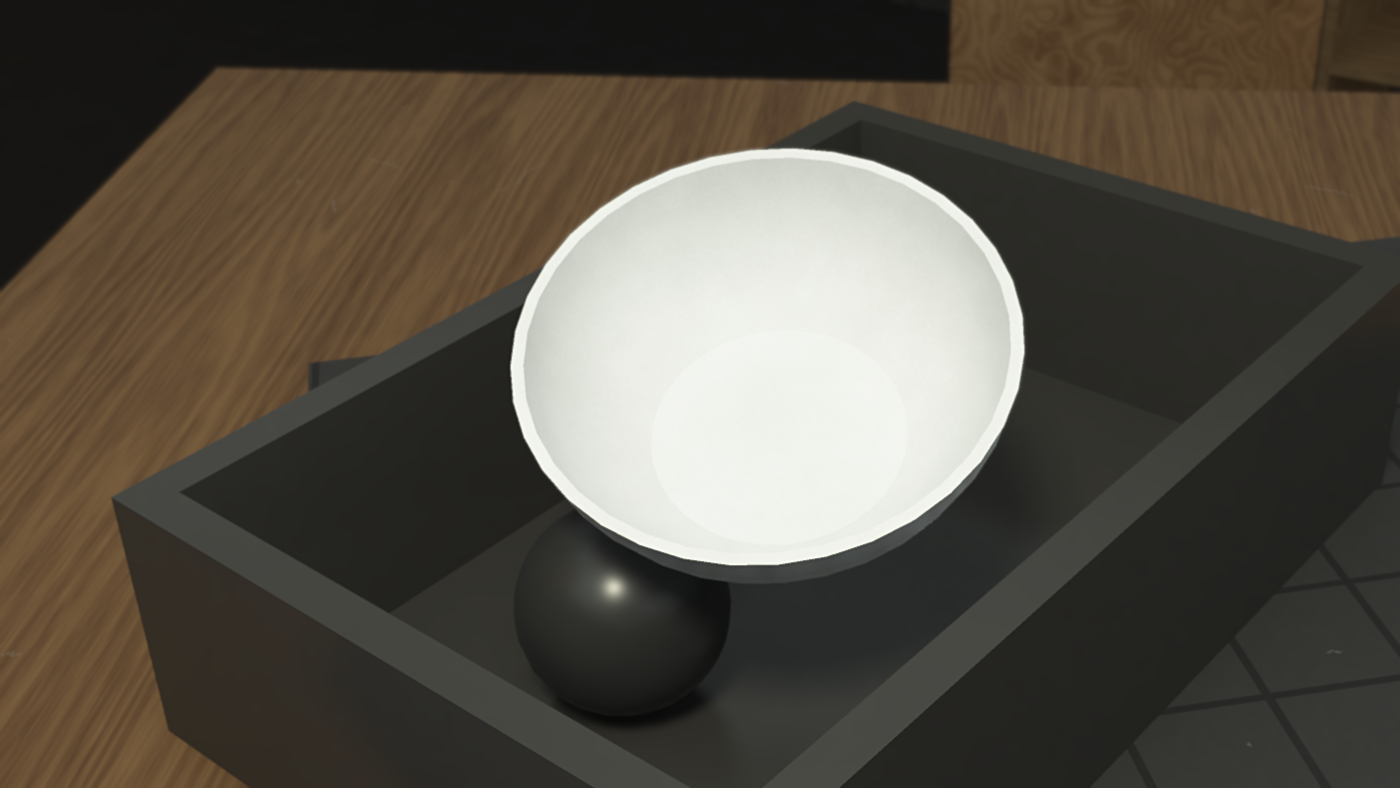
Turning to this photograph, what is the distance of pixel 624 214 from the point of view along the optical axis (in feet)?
1.614

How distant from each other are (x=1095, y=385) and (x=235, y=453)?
284 millimetres

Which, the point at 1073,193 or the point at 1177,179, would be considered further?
the point at 1177,179

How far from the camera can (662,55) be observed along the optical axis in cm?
301.1

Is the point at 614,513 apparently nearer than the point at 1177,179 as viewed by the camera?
Yes

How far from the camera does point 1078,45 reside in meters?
2.271

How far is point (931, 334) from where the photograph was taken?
49.1cm

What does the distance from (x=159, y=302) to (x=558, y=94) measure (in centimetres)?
23.0

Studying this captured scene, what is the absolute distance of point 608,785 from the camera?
0.372 metres

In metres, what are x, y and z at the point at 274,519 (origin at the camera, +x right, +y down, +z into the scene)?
(-0.110, 0.032, 0.493)

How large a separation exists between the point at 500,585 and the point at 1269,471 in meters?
0.214

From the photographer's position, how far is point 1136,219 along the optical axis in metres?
0.583

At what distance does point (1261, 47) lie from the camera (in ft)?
7.343

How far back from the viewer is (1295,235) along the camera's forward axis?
556 mm

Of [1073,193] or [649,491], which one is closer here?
[649,491]

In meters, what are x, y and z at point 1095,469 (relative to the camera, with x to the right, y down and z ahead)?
(0.121, 0.023, 0.585)

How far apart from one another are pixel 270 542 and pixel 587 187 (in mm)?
317
